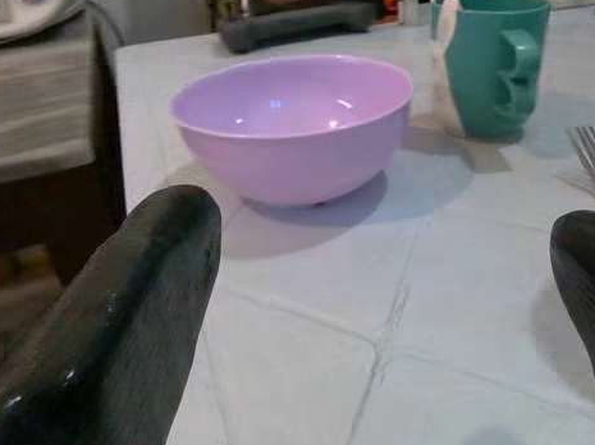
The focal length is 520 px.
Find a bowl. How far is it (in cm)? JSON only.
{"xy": [293, 140], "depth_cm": 24.5}
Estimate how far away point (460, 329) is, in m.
0.220
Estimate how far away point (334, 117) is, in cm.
35.2
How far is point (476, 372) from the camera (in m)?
0.201
